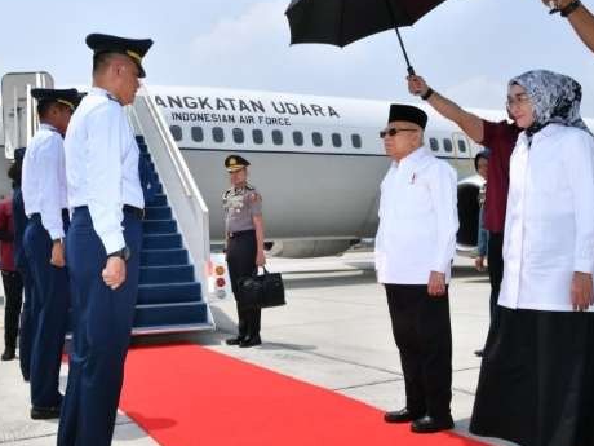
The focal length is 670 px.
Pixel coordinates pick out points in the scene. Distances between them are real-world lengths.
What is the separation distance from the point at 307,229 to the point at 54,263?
9.41m

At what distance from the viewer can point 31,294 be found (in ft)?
14.5

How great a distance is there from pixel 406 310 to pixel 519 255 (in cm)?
86

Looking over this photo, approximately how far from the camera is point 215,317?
814cm

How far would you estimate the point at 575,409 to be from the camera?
9.01 feet

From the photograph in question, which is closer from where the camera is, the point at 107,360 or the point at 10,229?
the point at 107,360

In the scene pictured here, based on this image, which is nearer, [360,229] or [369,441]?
[369,441]

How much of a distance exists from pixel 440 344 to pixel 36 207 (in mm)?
2404

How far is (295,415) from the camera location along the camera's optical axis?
12.3 ft

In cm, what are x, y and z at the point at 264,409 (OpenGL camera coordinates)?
(-19, -108, -390)

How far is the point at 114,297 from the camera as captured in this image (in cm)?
263

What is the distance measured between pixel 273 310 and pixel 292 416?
5.03 meters

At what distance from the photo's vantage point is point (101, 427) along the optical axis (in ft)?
8.62

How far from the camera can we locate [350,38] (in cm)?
485

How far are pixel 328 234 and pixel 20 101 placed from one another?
631 cm

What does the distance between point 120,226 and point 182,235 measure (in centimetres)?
495

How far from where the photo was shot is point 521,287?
9.68 feet

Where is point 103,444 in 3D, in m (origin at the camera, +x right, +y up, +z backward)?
(-0.77, -0.88, -2.62)

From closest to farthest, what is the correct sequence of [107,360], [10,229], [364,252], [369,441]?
[107,360] → [369,441] → [10,229] → [364,252]

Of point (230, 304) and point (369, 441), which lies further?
point (230, 304)

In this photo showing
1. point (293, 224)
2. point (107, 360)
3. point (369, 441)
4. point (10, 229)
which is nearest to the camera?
point (107, 360)

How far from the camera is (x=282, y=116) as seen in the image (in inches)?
476

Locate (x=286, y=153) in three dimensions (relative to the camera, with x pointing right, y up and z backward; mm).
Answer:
(-201, 1232, -11931)
